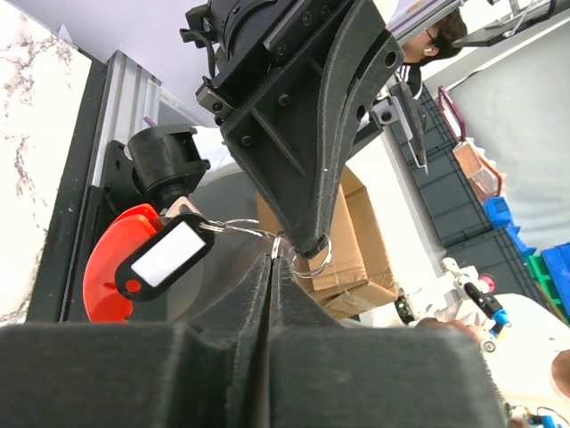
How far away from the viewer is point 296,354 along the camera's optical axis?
31mm

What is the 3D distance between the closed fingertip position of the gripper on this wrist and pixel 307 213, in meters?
0.03

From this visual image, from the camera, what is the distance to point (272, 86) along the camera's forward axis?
0.18 m

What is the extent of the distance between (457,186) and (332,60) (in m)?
2.29

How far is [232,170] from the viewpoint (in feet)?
1.50

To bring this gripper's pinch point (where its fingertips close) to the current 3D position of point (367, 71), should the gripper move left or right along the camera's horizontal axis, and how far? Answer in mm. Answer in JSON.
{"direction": "right", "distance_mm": 47}

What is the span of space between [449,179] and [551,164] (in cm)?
59.9

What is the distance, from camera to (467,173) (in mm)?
2191

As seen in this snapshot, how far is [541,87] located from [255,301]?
9.626ft

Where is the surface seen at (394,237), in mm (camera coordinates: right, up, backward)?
(709, -128, -2318)

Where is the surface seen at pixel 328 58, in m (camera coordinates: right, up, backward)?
(0.019, 0.074, -0.160)

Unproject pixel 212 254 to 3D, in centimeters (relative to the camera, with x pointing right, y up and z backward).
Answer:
(-12.6, -6.1, -58.6)

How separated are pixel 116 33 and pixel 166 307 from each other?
458 millimetres

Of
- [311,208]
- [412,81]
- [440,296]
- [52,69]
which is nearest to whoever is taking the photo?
[311,208]

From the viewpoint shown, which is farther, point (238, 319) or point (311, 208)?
point (311, 208)

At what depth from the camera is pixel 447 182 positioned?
2.24 meters

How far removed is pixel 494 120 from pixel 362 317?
85.27 inches

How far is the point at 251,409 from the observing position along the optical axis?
0.225 ft

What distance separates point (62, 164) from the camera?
1.422ft

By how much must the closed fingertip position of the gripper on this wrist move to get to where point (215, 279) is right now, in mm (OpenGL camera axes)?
(-110, -81, -419)

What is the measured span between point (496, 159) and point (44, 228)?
8.511 feet

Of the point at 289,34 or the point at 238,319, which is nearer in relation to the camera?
the point at 238,319

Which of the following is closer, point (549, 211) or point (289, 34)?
point (289, 34)

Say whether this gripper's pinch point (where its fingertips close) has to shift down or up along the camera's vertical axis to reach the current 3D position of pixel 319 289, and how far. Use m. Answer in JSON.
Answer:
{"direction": "down", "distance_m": 0.095}

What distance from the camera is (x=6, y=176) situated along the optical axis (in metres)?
0.37

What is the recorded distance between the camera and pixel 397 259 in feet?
7.37

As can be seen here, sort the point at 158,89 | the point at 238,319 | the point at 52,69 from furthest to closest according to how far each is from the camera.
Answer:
the point at 158,89 > the point at 52,69 > the point at 238,319
